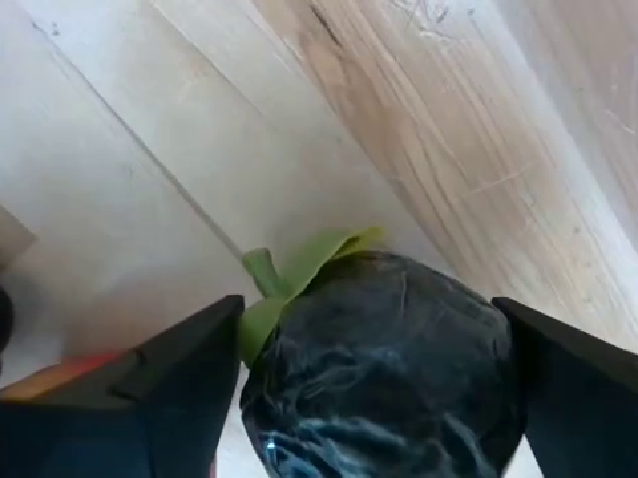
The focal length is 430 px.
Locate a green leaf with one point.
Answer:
(306, 266)

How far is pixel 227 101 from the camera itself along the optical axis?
108mm

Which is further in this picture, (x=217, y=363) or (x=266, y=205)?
(x=266, y=205)

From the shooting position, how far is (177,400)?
0.070 meters

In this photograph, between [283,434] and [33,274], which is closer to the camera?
[283,434]

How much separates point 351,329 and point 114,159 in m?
0.079

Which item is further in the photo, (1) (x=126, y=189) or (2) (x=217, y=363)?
(1) (x=126, y=189)

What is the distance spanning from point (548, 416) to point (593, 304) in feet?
0.193

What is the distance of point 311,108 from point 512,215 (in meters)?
0.061

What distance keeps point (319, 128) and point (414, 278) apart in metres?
0.046

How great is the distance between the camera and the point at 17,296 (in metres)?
0.132

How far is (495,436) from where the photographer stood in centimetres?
7.6

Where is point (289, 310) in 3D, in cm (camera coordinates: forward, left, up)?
(8.7, 0.6, -1.4)

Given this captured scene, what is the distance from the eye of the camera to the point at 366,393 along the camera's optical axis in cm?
7.4

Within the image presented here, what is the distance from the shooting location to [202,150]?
0.371ft

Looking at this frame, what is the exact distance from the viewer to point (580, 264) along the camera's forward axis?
119mm

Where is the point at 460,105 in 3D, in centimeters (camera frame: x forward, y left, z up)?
(10.5, -3.5, 3.3)

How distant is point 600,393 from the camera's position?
0.219 ft
